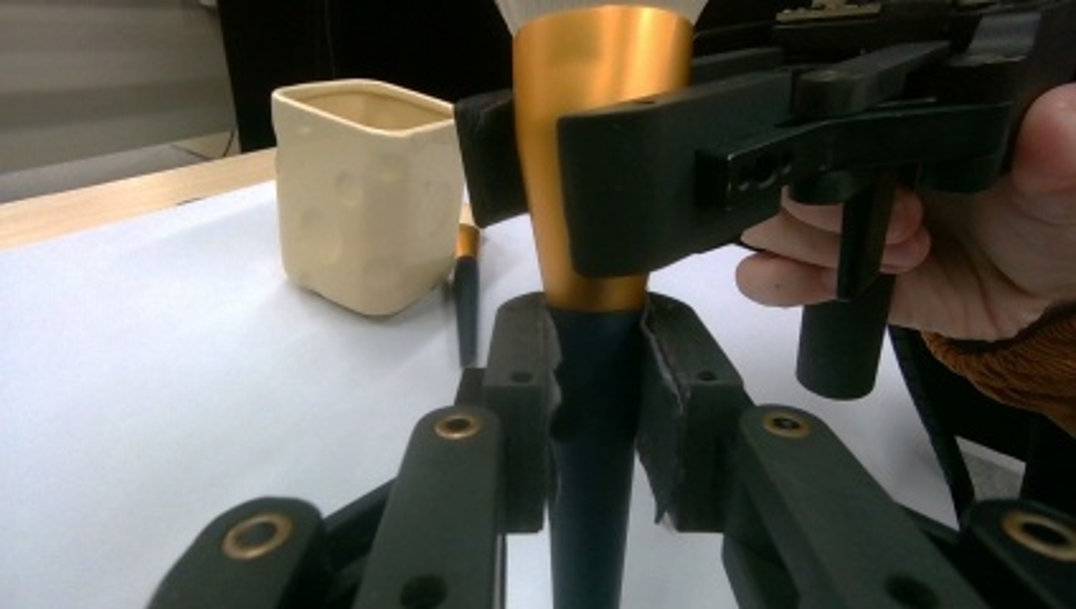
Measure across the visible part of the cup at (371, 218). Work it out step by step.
Real span ≈ 13.7 cm
Endpoints: (363, 79), (377, 312)
Span in pixels = √((377 − 363)² + (312 − 79)²) = 233 px
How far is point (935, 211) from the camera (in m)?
0.168
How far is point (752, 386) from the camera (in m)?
0.328
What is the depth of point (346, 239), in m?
0.280
